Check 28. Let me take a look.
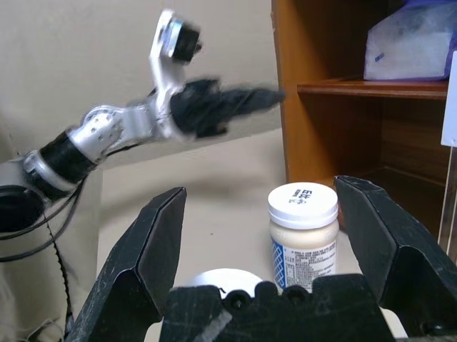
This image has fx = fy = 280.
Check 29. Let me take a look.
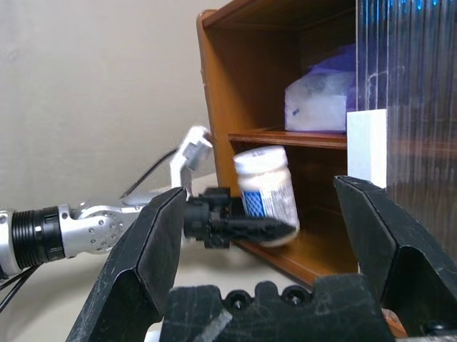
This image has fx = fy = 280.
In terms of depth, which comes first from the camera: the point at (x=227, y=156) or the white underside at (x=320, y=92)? Looks like the white underside at (x=320, y=92).
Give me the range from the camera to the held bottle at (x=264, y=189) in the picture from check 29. It's roughly 27.5 cm from the lens.
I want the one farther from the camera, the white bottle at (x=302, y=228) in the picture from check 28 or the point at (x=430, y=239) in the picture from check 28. The white bottle at (x=302, y=228) in the picture from check 28 is deeper.
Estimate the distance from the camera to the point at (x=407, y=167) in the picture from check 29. It's roughly 18.6 cm from the lens.
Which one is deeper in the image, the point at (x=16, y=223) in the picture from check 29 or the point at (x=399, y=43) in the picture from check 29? The point at (x=16, y=223) in the picture from check 29 is the farther one.
